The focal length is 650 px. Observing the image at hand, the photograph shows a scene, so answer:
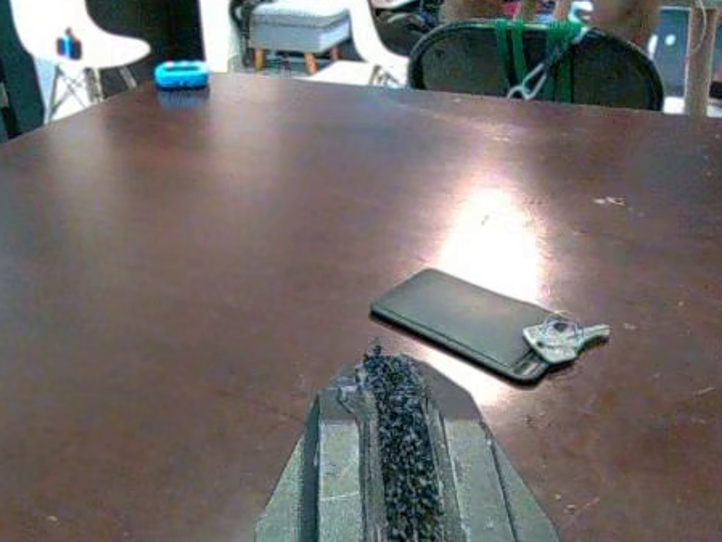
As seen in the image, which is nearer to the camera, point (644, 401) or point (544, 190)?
point (644, 401)

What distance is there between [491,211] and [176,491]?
0.333 metres

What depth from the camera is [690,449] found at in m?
0.289

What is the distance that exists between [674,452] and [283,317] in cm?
20.8

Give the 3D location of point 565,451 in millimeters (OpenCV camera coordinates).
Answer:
(88, 79, 286)

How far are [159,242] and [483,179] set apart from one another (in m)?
0.276

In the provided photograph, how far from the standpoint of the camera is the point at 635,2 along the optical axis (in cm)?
113.0

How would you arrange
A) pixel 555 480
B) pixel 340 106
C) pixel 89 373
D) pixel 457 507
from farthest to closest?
pixel 340 106 > pixel 89 373 > pixel 555 480 > pixel 457 507

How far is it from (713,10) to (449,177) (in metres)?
1.138

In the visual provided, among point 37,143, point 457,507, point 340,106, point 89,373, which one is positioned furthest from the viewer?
point 340,106

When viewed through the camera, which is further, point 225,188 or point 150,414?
point 225,188

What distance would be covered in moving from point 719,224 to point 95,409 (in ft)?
1.456

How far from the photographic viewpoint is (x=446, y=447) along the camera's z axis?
0.084 meters

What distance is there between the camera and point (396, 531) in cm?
7.2

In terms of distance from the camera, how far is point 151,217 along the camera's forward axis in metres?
0.493

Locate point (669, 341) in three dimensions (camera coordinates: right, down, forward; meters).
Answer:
(0.166, 0.039, 0.361)

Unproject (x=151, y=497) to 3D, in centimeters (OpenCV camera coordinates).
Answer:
(-8.5, 9.3, 25.6)

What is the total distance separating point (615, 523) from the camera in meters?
0.252

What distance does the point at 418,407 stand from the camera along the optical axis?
90 millimetres

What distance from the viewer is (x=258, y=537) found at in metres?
0.073

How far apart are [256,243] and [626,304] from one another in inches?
9.53

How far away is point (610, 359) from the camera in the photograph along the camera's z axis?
34.5 cm
